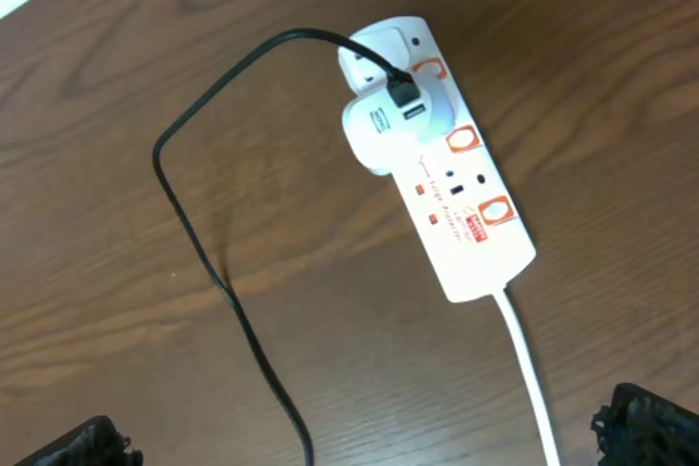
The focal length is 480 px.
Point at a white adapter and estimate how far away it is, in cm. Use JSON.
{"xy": [417, 140], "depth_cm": 30.0}
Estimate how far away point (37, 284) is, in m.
0.433
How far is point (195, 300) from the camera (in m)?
0.393
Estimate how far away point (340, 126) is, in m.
0.369
